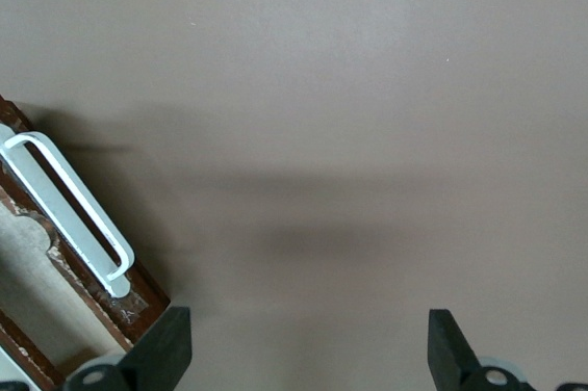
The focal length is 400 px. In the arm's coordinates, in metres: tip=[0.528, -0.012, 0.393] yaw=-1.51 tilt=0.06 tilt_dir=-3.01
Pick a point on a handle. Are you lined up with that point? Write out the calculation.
Handle: pixel (68, 208)
Going straight down, the gripper lands at: (324, 138)
Error right in the image ≈ -0.258 m
Error up in the image ≈ -0.043 m
Image right, in the arm's axes = (cos(yaw), sin(yaw)) = (cos(-1.51), sin(-1.51)) = (0.061, -0.998)
Image up, in the arm's axes = (-sin(yaw), cos(yaw)) = (0.998, 0.061)
Move = error right · image right + error up · image up = -0.258 · (0.061, -0.998) + (-0.043) · (0.998, 0.061) = (-0.059, 0.255) m
Goal = tip + move = (0.528, -0.012) + (-0.059, 0.255) = (0.469, 0.243) m
Distance to move = √((-0.059)² + 0.255²) = 0.262 m
Lined up (within 0.02 m)? 0.262 ≥ 0.02, so no
